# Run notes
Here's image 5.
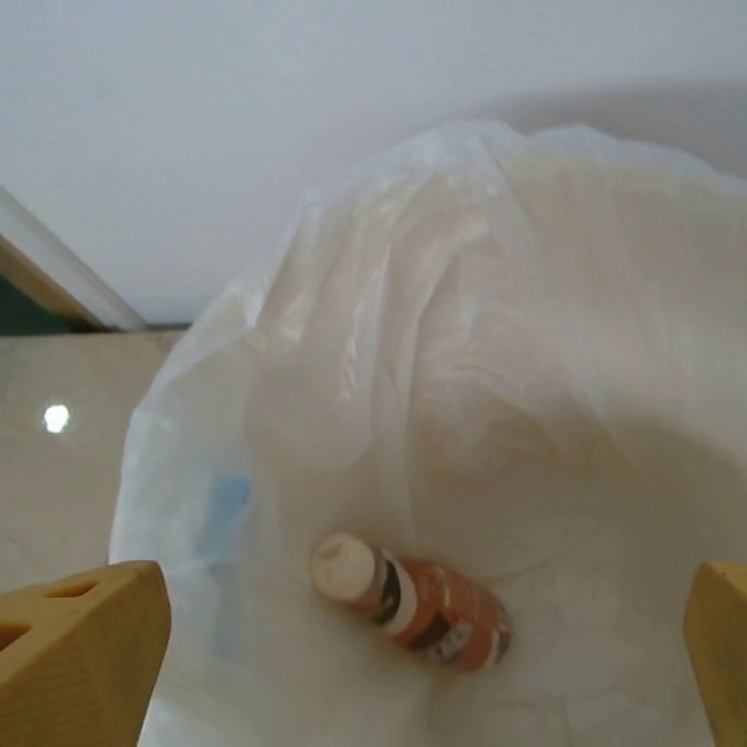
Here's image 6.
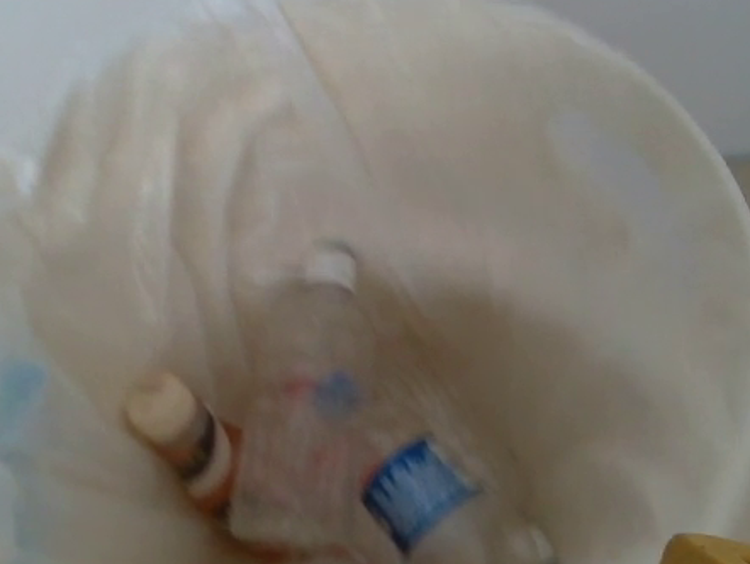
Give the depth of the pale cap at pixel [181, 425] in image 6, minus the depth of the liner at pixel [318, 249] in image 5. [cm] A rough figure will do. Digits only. 7
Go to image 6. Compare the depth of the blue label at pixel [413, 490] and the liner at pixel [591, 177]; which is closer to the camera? liner
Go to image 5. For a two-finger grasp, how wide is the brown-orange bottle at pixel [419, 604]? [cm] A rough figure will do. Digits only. 5
